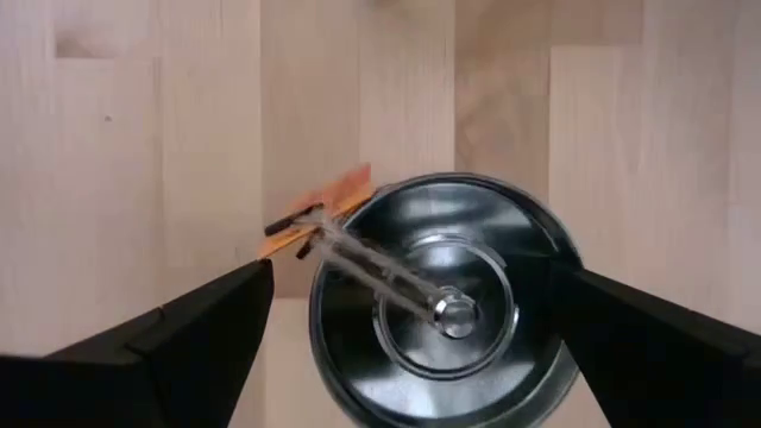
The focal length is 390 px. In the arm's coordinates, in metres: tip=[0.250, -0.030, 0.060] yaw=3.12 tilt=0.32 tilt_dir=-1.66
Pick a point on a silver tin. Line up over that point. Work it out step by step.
Silver tin: at (442, 297)
Going straight down, the gripper lands at: (416, 278)
Error right in the image ≈ 0.006 m
Error up in the image ≈ -0.003 m
Image right, in the arm's axes = (cos(yaw), sin(yaw)) = (cos(3.12), sin(3.12)) = (-1.000, 0.022)
Image up, in the arm's axes = (-sin(yaw), cos(yaw)) = (-0.022, -1.000)
Move = error right × image right + error up × image up = 0.006 × (-1.000, 0.022) + (-0.003) × (-0.022, -1.000) = (-0.006, 0.003) m
New position = tip + move = (0.250, -0.030) + (-0.006, 0.003) = (0.244, -0.027) m
Length of the move = √((-0.006)² + 0.003²) = 0.007 m
Lined up already (within 0.02 m)? 0.007 < 0.02, so yes
